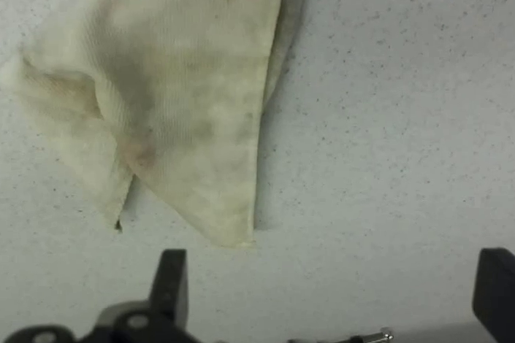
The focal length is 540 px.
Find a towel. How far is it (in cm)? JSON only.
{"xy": [140, 77], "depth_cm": 32.7}
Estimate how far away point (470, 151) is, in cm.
40.4
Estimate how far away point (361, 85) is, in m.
0.355
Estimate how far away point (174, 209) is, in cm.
40.1
